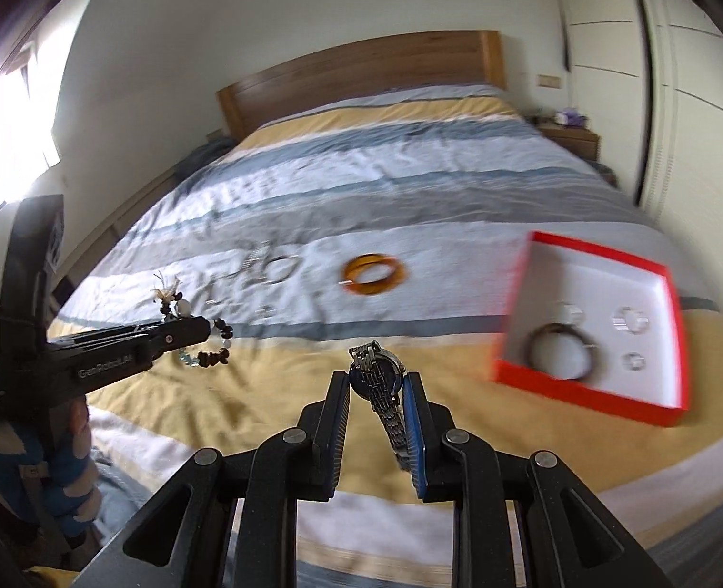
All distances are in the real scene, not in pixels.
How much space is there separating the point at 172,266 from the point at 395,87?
1.551 metres

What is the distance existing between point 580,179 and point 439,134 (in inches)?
21.50

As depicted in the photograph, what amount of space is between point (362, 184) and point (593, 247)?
0.493m

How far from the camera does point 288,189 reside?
2.443 feet

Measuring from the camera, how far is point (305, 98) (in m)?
1.526

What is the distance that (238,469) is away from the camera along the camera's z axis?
6.2 cm

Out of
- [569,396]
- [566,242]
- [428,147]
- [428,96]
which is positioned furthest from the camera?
[428,96]

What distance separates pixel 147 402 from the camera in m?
0.295

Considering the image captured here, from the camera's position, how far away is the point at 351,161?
799 mm

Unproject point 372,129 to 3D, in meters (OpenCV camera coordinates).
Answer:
(0.039, -0.675, 1.078)

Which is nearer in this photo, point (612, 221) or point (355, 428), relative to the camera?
point (355, 428)

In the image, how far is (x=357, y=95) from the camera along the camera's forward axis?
58.05 inches

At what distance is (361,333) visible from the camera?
31.8 cm

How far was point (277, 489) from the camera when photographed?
5.1cm

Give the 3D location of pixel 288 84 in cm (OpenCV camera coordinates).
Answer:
(-47.8, -132.7, 147.5)

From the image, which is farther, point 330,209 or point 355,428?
point 330,209

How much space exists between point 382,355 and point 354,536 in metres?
0.165

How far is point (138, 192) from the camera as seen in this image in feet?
4.736

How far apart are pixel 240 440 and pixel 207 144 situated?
2261mm

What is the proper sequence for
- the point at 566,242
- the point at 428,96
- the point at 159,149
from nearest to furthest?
1. the point at 566,242
2. the point at 428,96
3. the point at 159,149

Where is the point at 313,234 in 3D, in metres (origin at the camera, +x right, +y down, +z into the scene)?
(-0.084, -0.103, 0.499)

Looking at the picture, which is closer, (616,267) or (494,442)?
(494,442)

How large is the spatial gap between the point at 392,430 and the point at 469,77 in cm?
186.9
